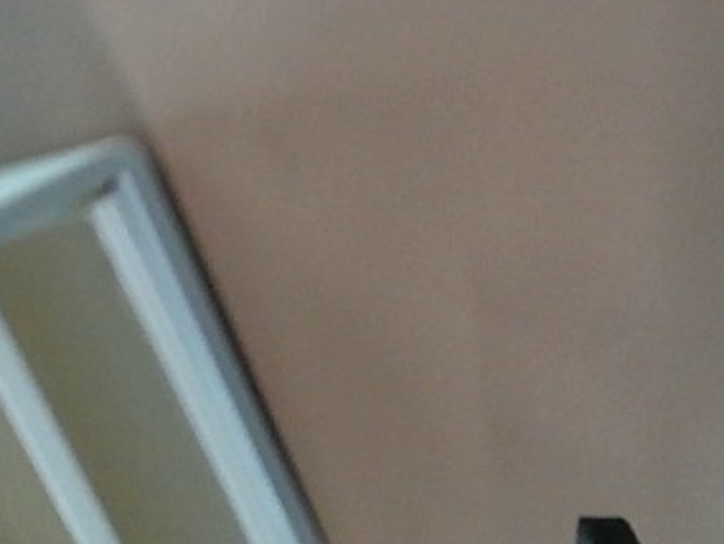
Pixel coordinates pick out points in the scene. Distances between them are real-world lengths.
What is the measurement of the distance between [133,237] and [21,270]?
4.5cm

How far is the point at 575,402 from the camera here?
0.981ft

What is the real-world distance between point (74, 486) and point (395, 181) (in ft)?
0.566

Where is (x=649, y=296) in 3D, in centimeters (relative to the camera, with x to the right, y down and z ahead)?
(7.5, 0.6, 26.0)

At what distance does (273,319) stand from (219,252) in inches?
1.36

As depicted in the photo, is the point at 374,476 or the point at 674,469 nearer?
the point at 674,469

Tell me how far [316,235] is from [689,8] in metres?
0.166

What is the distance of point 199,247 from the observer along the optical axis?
1.334 feet

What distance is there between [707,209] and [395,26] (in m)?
0.099

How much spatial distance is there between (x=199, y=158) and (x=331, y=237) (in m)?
0.069

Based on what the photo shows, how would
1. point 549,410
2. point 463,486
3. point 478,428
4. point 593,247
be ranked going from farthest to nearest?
point 463,486 → point 478,428 → point 549,410 → point 593,247

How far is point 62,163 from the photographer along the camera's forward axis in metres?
0.384

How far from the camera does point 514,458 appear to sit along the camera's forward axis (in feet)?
1.086

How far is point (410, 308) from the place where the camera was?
1.087 ft

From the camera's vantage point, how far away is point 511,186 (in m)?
0.273

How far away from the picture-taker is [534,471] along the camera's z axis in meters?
0.327

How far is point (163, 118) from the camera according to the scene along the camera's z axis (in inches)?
14.82

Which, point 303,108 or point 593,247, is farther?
point 303,108

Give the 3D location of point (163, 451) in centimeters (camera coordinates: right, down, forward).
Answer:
(-8.9, 8.0, 44.7)

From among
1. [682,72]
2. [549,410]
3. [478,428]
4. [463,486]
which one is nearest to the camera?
[682,72]

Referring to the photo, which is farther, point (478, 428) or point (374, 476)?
point (374, 476)

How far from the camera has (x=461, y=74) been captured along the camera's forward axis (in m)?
0.266

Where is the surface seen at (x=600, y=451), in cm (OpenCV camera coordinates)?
(7.2, 5.3, 30.1)
